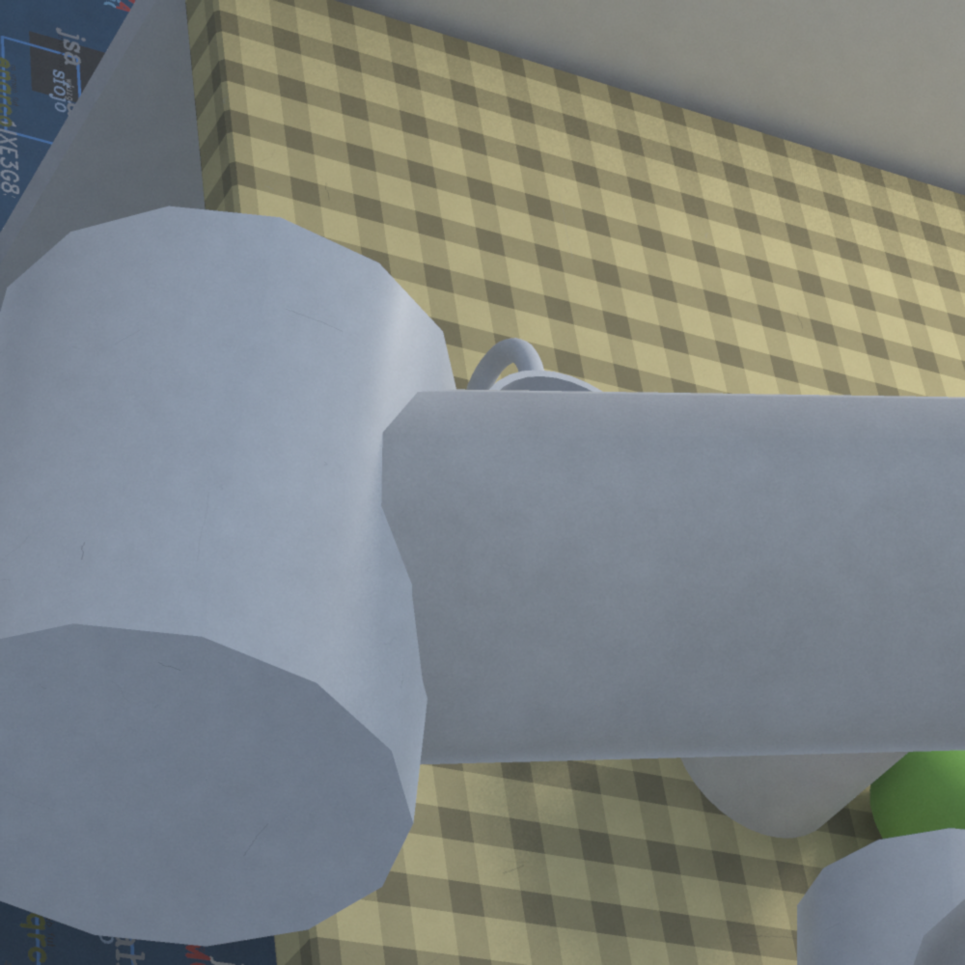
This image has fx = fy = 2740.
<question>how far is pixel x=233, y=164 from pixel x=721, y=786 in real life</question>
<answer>13.3 inches</answer>
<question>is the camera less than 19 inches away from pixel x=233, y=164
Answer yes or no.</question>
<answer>no</answer>
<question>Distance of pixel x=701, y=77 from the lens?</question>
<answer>53.6 inches</answer>
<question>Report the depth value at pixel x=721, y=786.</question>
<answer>42.8 inches</answer>
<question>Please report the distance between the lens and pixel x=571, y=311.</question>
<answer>48.4 inches</answer>
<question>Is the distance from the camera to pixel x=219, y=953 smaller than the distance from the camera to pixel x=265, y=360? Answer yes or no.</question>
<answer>no</answer>
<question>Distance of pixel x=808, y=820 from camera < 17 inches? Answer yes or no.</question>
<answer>no</answer>
